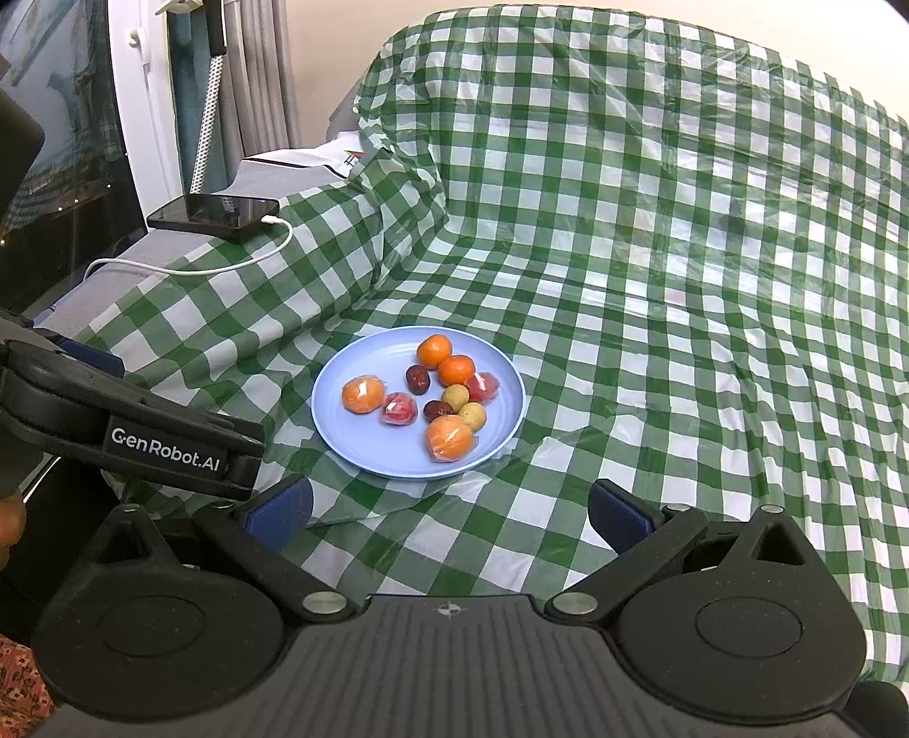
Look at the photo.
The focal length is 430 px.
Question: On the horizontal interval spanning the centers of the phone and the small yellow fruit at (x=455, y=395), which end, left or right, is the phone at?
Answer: left

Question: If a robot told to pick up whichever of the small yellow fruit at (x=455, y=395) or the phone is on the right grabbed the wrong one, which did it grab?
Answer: the phone

